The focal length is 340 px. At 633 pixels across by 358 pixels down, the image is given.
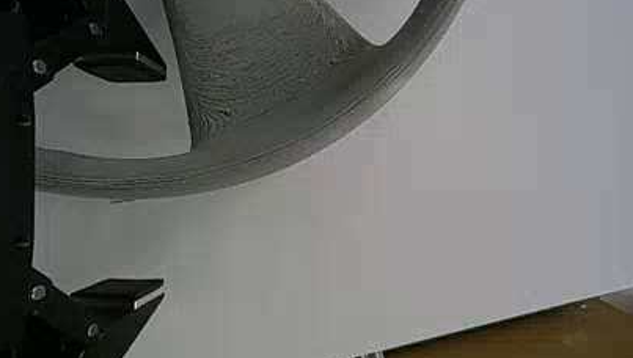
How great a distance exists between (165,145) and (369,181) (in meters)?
0.138

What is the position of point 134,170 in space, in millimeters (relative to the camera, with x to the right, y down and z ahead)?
(-63, -3, 117)

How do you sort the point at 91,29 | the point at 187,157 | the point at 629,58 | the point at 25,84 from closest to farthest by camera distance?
the point at 25,84 < the point at 91,29 < the point at 187,157 < the point at 629,58

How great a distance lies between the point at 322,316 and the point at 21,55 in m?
0.215

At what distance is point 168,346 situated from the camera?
0.241 meters

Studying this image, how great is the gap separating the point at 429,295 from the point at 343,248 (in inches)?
2.72

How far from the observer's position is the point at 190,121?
13.5 cm

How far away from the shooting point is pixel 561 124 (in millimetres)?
219

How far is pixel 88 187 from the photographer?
0.373ft

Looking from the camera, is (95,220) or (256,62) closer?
(256,62)

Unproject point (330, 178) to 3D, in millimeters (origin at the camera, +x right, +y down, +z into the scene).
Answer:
(9, -1, 226)

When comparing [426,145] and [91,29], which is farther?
[426,145]

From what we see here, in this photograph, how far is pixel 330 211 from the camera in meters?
0.228

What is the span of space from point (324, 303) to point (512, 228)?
13.9 centimetres

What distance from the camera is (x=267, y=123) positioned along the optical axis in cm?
12.5

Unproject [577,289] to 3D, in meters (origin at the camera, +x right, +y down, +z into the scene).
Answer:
(0.181, 0.077, 0.231)

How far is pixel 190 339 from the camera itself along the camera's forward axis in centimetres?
24.0

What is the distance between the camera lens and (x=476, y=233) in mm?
228

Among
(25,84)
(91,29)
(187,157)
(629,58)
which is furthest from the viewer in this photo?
(629,58)

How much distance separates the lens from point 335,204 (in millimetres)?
228

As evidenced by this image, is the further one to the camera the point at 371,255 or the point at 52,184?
the point at 371,255

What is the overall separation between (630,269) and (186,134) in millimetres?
316

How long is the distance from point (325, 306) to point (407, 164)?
11.3 centimetres
